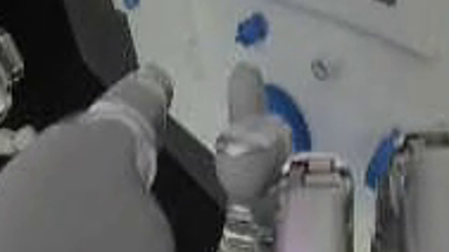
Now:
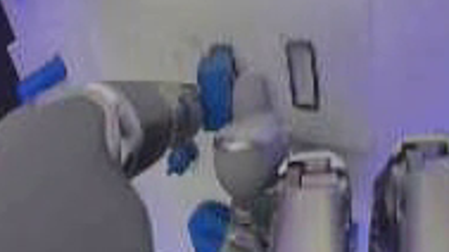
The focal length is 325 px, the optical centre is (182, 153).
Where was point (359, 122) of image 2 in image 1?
[430, 28]
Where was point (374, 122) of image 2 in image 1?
[442, 34]
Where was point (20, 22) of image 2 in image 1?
out of view
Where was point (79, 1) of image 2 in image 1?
out of view
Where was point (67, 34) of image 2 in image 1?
out of view
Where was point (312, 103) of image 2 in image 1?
out of view
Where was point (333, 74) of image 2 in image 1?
out of view
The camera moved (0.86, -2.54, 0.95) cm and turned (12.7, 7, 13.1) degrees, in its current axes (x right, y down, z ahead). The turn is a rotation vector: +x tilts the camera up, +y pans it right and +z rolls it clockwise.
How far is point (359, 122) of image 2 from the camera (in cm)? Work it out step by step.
In image 1: (430, 28)
Lens distortion: too large to triangulate
Estimated depth: about 11.3 cm
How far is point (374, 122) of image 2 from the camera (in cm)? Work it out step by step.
In image 1: (442, 34)
Lens distortion: too large to triangulate
Estimated depth: about 11.2 cm
